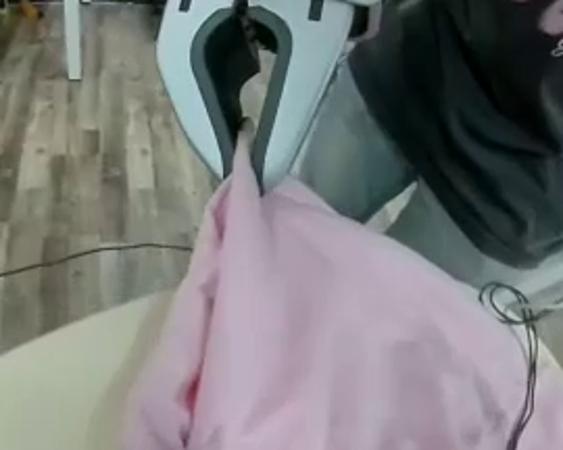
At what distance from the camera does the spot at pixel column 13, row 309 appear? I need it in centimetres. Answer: 63.4 centimetres
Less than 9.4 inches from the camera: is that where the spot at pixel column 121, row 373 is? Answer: yes
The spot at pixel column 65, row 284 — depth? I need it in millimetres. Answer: 749 millimetres
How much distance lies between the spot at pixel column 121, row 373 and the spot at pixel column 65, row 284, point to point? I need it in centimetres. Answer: 84.0 centimetres
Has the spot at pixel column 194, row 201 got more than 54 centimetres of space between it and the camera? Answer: yes
